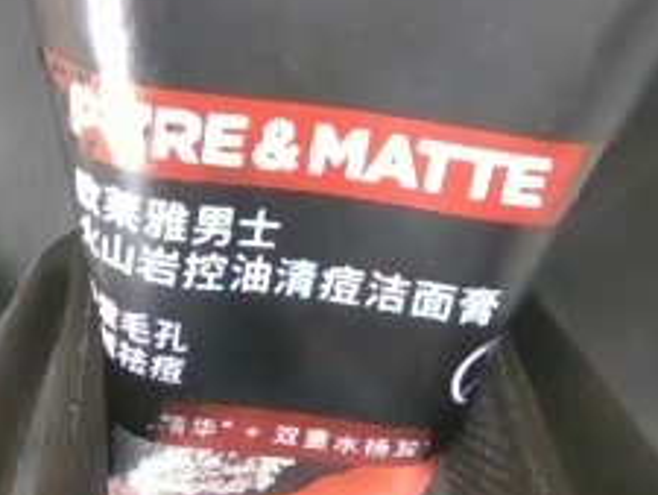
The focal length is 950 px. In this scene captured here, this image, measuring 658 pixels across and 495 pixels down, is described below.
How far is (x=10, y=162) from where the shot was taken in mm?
207

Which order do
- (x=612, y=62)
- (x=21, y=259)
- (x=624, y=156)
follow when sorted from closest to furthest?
(x=612, y=62) → (x=624, y=156) → (x=21, y=259)

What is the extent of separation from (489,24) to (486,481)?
0.158 feet

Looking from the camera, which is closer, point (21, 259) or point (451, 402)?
point (451, 402)

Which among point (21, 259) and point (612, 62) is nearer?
point (612, 62)

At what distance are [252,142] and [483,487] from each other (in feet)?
0.15

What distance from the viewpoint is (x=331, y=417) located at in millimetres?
96

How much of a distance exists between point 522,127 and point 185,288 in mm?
32

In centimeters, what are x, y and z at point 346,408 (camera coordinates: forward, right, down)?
(9.6, 0.1, 1.6)

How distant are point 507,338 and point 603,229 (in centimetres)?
9.9

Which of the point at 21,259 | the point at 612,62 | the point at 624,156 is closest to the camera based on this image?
the point at 612,62

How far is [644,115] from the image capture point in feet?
0.57

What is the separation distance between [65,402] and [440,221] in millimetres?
38

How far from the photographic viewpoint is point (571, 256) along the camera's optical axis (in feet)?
0.66

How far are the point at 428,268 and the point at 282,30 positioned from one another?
0.083 feet

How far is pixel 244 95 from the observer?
7.8 cm

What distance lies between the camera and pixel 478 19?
0.249 ft

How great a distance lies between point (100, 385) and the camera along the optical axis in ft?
0.31

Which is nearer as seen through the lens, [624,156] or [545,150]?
[545,150]

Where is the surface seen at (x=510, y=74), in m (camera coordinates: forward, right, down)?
(0.078, 0.014, -0.013)

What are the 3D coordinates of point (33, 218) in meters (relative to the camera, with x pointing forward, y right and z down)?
(0.219, -0.070, -0.007)

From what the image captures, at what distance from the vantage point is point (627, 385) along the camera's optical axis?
226 millimetres

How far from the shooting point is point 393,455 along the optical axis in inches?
3.97
